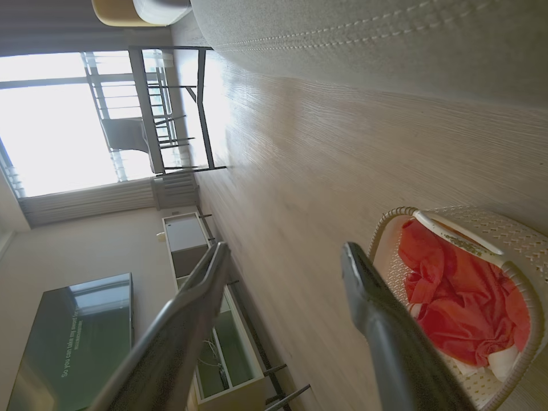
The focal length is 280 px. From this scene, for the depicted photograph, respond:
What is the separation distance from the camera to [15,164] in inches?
123.68

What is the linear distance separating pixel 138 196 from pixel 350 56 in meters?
3.734

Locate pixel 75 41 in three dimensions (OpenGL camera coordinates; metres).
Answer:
(-1.985, 1.645, -2.804)

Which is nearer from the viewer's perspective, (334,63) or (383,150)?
(334,63)

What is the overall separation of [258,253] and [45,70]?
10.225 ft

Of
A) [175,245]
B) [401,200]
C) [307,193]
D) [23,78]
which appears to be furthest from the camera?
[23,78]

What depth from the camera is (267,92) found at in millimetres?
1080

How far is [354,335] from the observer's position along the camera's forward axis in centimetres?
82.7

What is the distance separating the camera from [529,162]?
33.9 centimetres

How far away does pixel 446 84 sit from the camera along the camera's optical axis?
15.9cm

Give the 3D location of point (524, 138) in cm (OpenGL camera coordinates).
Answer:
(31.8, 8.5, -33.9)

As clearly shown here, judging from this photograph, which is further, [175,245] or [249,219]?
[175,245]

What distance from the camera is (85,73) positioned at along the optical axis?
3033mm

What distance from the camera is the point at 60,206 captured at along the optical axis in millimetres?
3299

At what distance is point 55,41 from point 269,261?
3136 mm

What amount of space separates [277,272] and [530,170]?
1144mm

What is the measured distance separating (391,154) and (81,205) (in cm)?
376.5

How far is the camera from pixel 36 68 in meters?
2.880

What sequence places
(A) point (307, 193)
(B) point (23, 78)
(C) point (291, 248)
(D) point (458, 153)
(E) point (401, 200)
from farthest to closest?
(B) point (23, 78)
(C) point (291, 248)
(A) point (307, 193)
(E) point (401, 200)
(D) point (458, 153)

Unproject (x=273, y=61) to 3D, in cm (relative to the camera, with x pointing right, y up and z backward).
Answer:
(-0.1, 15.3, -29.7)

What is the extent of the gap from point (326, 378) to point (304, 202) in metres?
0.695

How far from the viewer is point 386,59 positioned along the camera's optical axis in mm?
166

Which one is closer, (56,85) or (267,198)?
(267,198)
